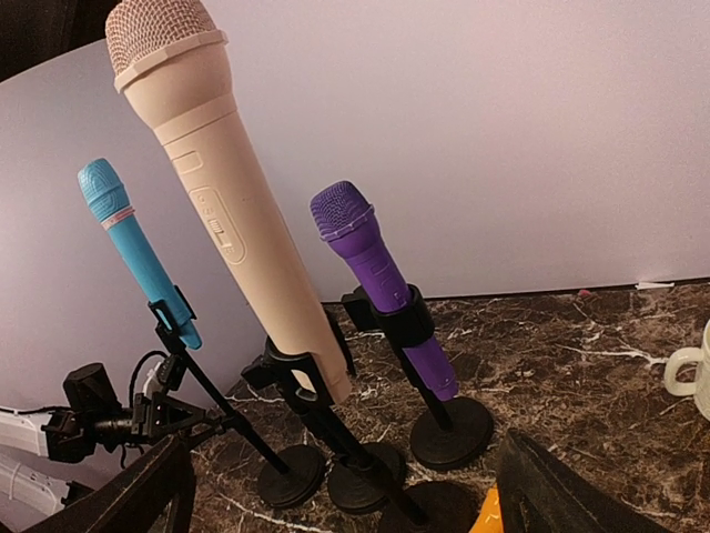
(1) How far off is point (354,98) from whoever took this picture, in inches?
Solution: 24.1 inches
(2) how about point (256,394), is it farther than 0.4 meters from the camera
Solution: yes
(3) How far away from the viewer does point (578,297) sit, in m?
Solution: 0.518 meters
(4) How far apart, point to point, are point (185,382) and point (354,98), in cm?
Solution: 72.6 centimeters
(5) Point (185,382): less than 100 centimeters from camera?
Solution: yes
